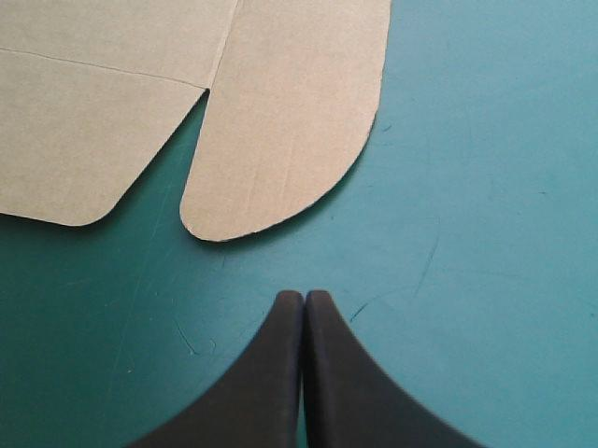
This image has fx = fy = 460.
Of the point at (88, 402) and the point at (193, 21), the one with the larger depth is the point at (193, 21).
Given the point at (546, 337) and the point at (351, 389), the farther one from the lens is the point at (546, 337).
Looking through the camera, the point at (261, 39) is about 0.29 m away.
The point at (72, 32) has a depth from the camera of 0.29 m.
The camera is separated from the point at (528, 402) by 0.20 m.
